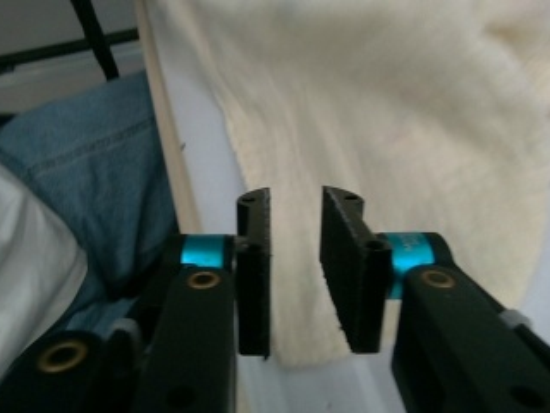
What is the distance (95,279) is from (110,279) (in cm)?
2.6

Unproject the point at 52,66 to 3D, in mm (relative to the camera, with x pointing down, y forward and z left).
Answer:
(-478, 1228, 759)

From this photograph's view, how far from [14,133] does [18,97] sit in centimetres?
107.4

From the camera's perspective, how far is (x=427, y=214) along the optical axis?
0.556 ft

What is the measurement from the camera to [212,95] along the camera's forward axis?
223 millimetres

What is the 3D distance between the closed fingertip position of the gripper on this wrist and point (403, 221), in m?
0.077

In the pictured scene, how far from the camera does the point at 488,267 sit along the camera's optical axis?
0.155m

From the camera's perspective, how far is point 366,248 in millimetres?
77

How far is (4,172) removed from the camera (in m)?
0.268

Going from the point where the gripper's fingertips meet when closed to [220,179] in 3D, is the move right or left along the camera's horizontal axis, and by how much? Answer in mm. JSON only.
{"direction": "left", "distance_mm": 31}

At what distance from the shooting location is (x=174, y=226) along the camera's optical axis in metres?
0.360

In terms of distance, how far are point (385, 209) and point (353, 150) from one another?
37mm

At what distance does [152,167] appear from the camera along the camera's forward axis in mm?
343

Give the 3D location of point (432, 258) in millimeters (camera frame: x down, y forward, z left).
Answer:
(11, 80, -33)

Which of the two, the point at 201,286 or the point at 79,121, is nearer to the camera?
the point at 201,286

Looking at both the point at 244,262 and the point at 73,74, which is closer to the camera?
the point at 244,262

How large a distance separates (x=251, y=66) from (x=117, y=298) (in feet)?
0.784

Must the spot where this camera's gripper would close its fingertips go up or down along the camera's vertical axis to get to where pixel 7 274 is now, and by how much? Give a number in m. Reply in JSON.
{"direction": "down", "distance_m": 0.035}

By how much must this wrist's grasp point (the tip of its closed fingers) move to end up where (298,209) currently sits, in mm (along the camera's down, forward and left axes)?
(-7, 63, -7)

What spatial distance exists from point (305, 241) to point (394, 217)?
0.042m

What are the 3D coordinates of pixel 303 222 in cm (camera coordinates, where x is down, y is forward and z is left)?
(0.7, 17.2, -1.3)

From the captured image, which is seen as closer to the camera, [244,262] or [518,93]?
[244,262]

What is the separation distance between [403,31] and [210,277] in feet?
0.713

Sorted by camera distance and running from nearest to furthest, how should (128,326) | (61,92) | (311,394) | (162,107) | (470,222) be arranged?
(128,326)
(311,394)
(470,222)
(162,107)
(61,92)

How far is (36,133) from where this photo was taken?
32.1 centimetres

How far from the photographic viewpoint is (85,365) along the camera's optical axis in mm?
52

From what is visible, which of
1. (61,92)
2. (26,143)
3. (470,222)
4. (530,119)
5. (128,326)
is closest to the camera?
(128,326)
